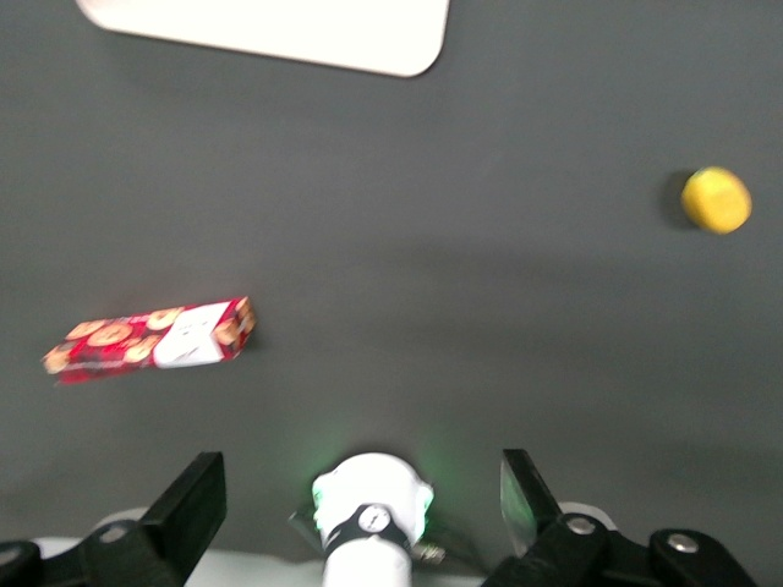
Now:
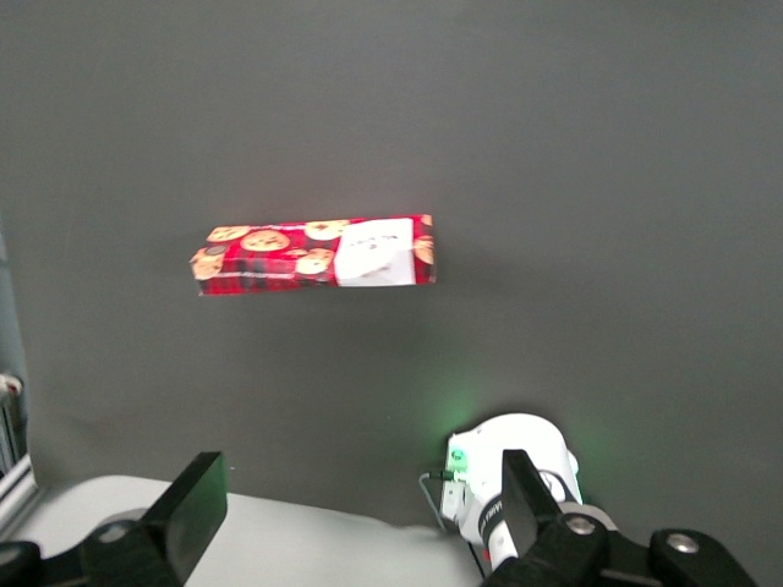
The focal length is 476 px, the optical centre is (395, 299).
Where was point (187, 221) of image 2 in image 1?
[56, 321]
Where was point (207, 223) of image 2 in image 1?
[77, 318]
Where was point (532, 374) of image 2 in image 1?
[372, 418]
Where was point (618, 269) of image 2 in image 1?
[417, 324]
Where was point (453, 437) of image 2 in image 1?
[317, 478]
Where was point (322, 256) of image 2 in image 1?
[148, 344]
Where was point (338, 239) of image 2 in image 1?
[170, 326]
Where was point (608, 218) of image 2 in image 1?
[395, 284]
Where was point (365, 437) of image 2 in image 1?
[245, 485]
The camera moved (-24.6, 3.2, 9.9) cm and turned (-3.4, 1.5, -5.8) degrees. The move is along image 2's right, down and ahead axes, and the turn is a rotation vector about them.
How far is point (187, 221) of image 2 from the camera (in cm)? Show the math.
Match in image 1: (56, 321)
Lens distortion: small
With the camera's turn undone = (56, 321) rotated by (3.4, -1.5, 5.8) degrees = (37, 257)
Parallax in x = 37 - 187 = -150 px
Pixels from centre = 37 - 395 = -358 px
Depth = (focal length × move right - pixels from centre × move ahead) / parallax = (476 × (-24.6) - (-358) × 9.9) / (-150) = (-11709.6 - (-3544.2)) / (-150) = -8165.4 / (-150) = 54.4 cm
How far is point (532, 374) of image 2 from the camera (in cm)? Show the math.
Match in image 1: (372, 418)
Lens distortion: small
With the camera's turn undone = (372, 418) rotated by (3.4, -1.5, 5.8) degrees = (350, 385)
Parallax in x = 350 - 532 = -182 px
Pixels from centre = 350 - 395 = -45 px
Depth = (focal length × move right - pixels from centre × move ahead) / parallax = (476 × (-24.6) - (-45) × 9.9) / (-182) = (-11709.6 - (-445.5)) / (-182) = -11264.1 / (-182) = 61.9 cm
